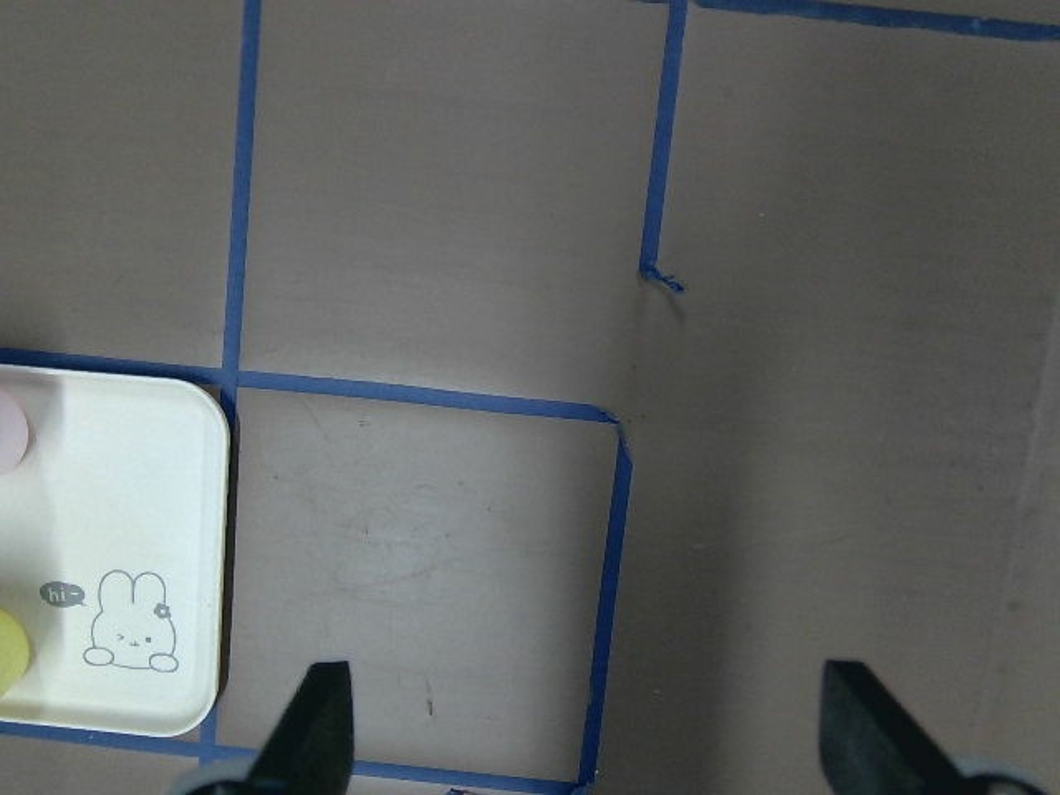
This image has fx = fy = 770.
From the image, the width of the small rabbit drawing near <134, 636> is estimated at 4.8 centimeters.
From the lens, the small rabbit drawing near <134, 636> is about 47.8 centimeters away.
